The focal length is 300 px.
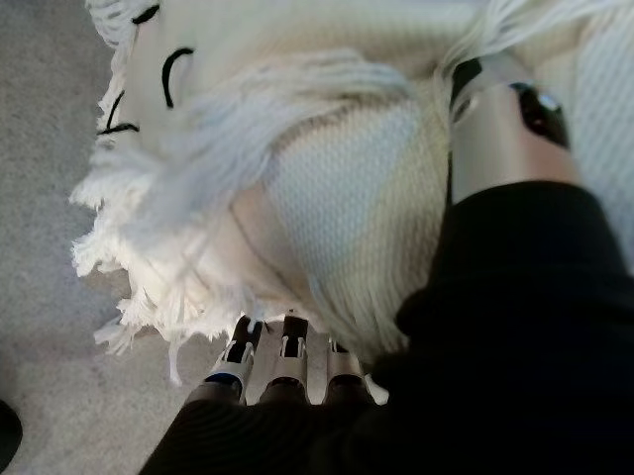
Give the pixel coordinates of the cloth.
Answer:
(337, 198)

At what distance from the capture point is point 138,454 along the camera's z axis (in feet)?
0.92

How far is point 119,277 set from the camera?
0.29 metres

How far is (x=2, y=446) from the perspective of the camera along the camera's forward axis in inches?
9.07

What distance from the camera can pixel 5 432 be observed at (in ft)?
0.77
